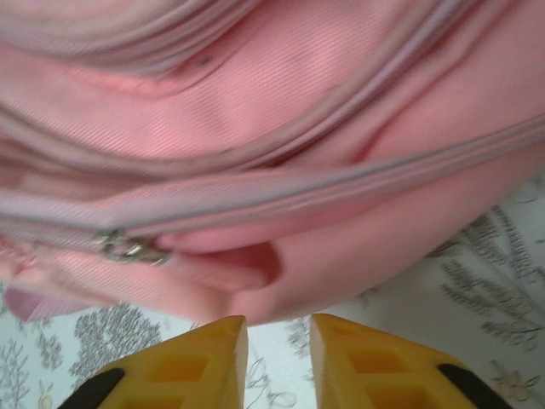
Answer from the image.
Operator: Tell me by how much the point at 244,77 is farther from the camera than the point at 203,337.
Robot: Roughly 2.5 cm.
Operator: What depth would a depth sensor at the camera report for the point at 473,100?
Robot: Roughly 9.4 cm.
Operator: What's the depth to the point at 485,319?
Robot: Roughly 11.9 cm.
Operator: Say how far the point at 485,319 is from the point at 244,77.
Robot: Roughly 11.9 cm.
